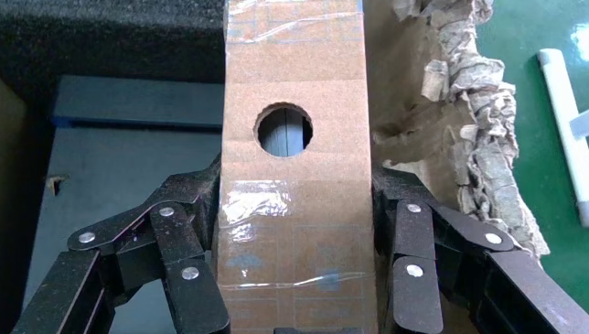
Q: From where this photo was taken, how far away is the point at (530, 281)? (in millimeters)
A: About 91 millimeters.
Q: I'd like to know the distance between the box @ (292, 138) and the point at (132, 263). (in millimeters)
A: About 66 millimeters.
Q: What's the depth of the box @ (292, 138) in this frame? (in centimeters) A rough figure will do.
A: About 14 centimeters.
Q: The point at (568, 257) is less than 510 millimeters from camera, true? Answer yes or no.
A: No.
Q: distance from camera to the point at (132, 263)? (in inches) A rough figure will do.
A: About 4 inches.
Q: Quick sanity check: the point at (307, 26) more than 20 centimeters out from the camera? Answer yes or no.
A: No.
